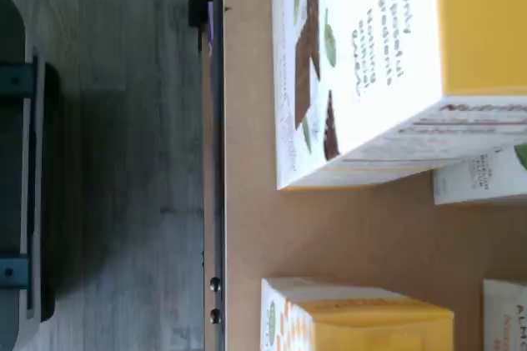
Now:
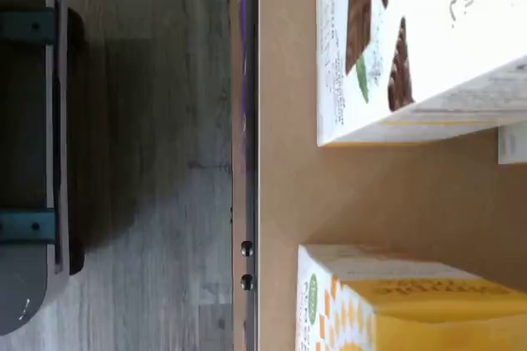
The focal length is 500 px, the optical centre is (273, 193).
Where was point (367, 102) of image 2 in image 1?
[310, 153]
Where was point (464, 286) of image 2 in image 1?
[389, 302]
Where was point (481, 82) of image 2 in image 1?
[381, 141]
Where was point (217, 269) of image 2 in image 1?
[189, 314]
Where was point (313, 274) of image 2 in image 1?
[272, 301]
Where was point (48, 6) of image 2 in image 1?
[27, 61]
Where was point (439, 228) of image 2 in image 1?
[385, 261]
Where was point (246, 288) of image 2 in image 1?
[214, 322]
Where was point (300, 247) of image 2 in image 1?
[263, 279]
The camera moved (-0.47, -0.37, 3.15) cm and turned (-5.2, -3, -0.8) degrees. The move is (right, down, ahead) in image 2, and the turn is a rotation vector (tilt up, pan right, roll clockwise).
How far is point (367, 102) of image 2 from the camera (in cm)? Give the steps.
Match in image 1: (310, 153)
Lens distortion: small
With the camera's turn undone = (310, 153) rotated by (5.2, 3, 0.8) degrees = (338, 107)
Parallax in x = 338 - 367 = -29 px
Pixels from centre = 338 - 273 = 65 px
Depth = (focal length · move right - pixels from centre · move ahead) / parallax = (500 · (-0.47) - 65 · 3.15) / (-29) = (-235 - 204.75) / (-29) = -439.75 / (-29) = 15.2 cm
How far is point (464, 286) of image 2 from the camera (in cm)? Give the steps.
Match in image 1: (389, 302)
Lens distortion: small
With the camera's turn undone = (389, 302) rotated by (5.2, 3, 0.8) degrees = (414, 258)
Parallax in x = 414 - 464 = -50 px
Pixels from centre = 414 - 273 = 141 px
Depth = (focal length · move right - pixels from centre · move ahead) / parallax = (500 · (-0.47) - 141 · 3.15) / (-50) = (-235 - 444.15) / (-50) = -679.15 / (-50) = 13.6 cm
